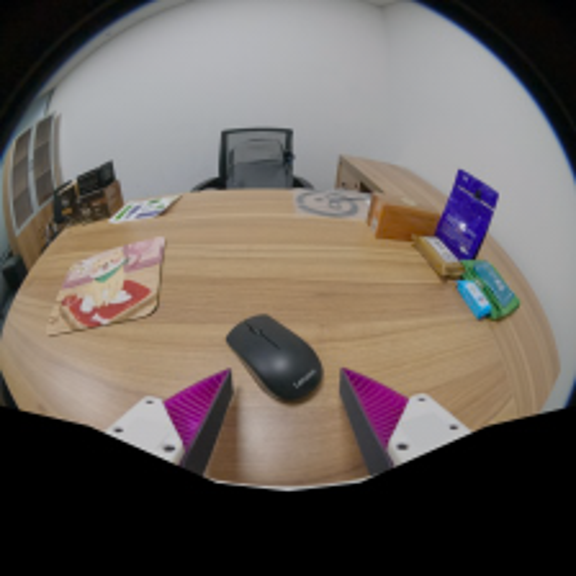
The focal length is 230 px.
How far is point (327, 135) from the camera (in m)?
1.368
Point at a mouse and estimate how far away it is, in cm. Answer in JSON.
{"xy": [286, 366], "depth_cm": 18.9}
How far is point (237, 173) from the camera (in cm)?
102.9
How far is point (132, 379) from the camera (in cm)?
18.8
